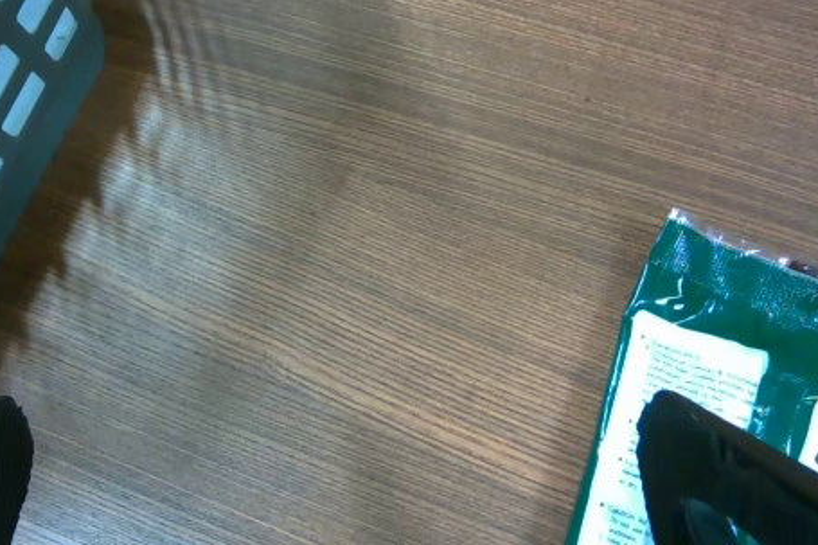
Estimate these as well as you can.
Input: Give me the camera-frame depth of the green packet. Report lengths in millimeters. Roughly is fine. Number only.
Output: 235
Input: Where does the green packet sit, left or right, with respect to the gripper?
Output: right
